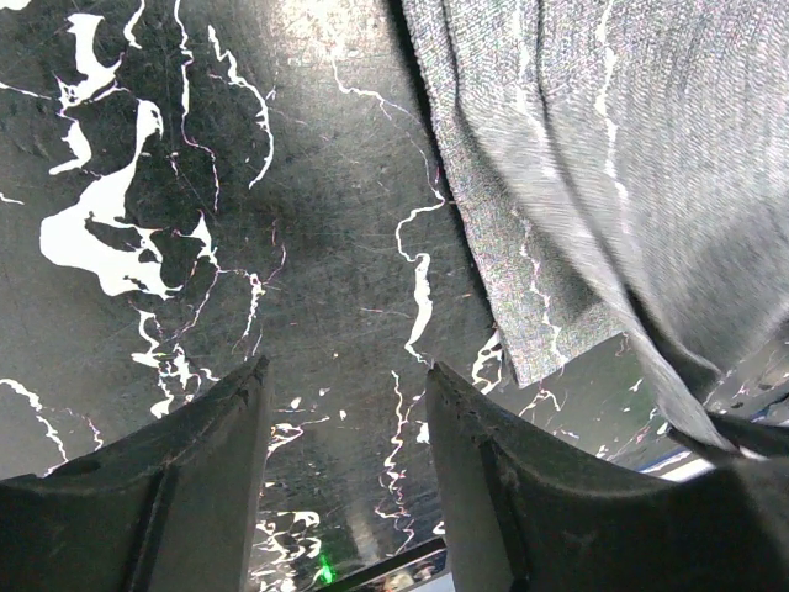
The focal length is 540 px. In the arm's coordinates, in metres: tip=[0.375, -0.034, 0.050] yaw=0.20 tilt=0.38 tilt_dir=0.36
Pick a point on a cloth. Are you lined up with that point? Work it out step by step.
Cloth: at (671, 122)
Spot straight below the gripper: (308, 283)
Error right in the image ≈ 0.125 m
Error up in the image ≈ 0.035 m
Image right, in the arm's axes = (cos(yaw), sin(yaw)) = (cos(0.20), sin(0.20)) = (0.980, 0.199)
Image up, in the arm's axes = (-sin(yaw), cos(yaw)) = (-0.199, 0.980)
Move = error right × image right + error up × image up = 0.125 × (0.980, 0.199) + 0.035 × (-0.199, 0.980) = (0.116, 0.059) m
Goal = tip + move = (0.375, -0.034) + (0.116, 0.059) = (0.491, 0.025) m
Distance to move = √(0.116² + 0.059²) = 0.130 m
Lined up (within 0.02 m)? 0.130 ≥ 0.02, so no
